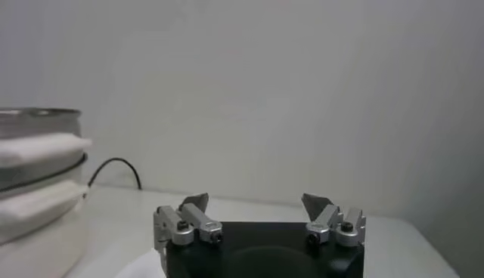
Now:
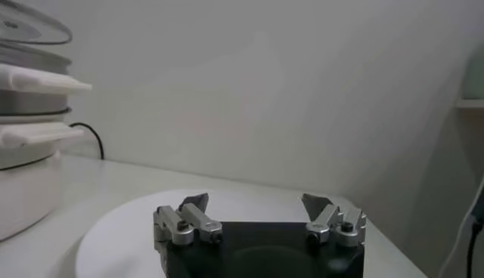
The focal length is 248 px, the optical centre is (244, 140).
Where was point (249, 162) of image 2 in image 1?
[285, 182]
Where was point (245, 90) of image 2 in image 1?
[271, 104]
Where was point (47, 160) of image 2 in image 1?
[63, 218]
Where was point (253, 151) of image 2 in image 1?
[289, 171]
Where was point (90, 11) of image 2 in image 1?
[112, 47]
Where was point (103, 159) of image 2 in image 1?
[139, 188]
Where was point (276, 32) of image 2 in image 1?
[299, 34]
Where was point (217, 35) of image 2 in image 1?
[234, 49]
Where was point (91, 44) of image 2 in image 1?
[117, 79]
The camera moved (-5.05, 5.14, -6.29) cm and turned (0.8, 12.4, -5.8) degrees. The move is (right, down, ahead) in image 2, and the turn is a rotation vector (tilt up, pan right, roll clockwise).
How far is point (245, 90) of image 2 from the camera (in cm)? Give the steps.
Same point in image 1: (271, 104)
Lens distortion: small
With the camera's turn undone = (271, 104) rotated by (-0.8, -12.4, 5.8) degrees = (221, 108)
Shift in x = 221 - 245 = -24 px
Pixels from centre = 221 - 244 = -23 px
Depth = (focal length * move right - pixels from centre * move ahead) / shift = (248 * (-5.05) - (-23) * (-6.29)) / (-24) = (-1252.4 - 144.67) / (-24) = -1397.07 / (-24) = 58.2 cm
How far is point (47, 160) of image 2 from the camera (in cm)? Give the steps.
Same point in image 1: (63, 218)
Lens distortion: small
With the camera's turn undone = (63, 218) rotated by (-0.8, -12.4, 5.8) degrees = (-47, 214)
Shift in x = -47 - 47 = -94 px
Pixels from centre = -47 - 244 = -291 px
Depth = (focal length * move right - pixels from centre * move ahead) / shift = (248 * (-5.05) - (-291) * (-6.29)) / (-94) = (-1252.4 - 1830.39) / (-94) = -3082.79 / (-94) = 32.8 cm
